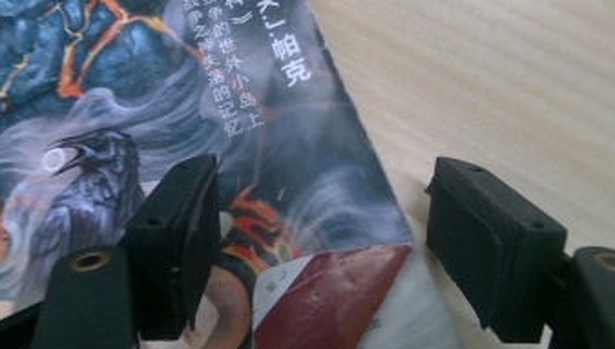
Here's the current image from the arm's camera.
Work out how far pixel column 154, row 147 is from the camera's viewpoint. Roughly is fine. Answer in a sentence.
From the viewpoint of this photo, pixel column 154, row 147 is 12 centimetres away.
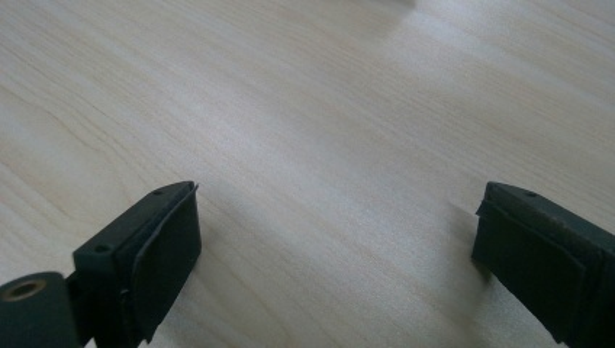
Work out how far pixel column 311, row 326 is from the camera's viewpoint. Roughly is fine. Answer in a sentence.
From the viewpoint of this photo, pixel column 311, row 326 is 9 centimetres away.
